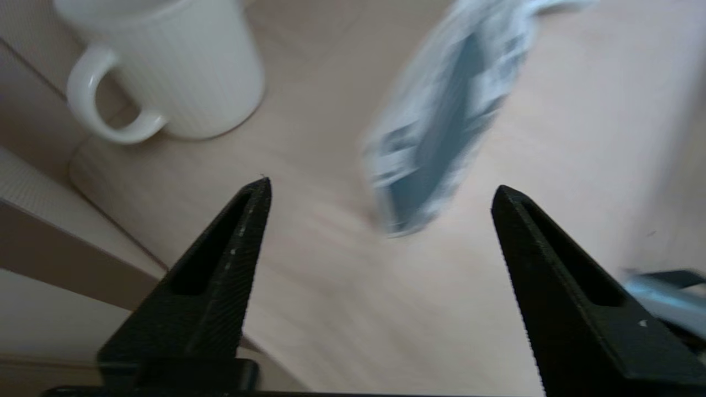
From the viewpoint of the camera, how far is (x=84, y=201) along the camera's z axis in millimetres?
230

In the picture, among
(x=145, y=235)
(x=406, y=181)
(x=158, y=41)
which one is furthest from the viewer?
(x=145, y=235)

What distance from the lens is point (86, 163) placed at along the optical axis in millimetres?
248

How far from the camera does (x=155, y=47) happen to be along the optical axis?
186mm

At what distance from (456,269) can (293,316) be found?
90 mm

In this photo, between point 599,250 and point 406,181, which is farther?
point 599,250

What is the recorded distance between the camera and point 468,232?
20.1 cm

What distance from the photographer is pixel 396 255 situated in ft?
0.651

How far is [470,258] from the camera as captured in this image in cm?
19.4

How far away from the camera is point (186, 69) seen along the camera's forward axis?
0.669ft

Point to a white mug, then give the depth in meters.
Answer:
(165, 66), 0.197 meters

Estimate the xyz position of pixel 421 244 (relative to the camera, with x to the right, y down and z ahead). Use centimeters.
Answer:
(3.7, 2.2, 20.0)

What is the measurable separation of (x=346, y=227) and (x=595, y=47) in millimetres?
227

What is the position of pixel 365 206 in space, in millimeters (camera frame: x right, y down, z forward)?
(7, 1, 214)

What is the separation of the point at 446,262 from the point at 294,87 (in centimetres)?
16.7

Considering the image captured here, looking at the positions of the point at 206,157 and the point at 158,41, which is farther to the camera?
the point at 206,157

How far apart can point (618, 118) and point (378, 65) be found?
16.5 cm

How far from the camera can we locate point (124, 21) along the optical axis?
168 millimetres
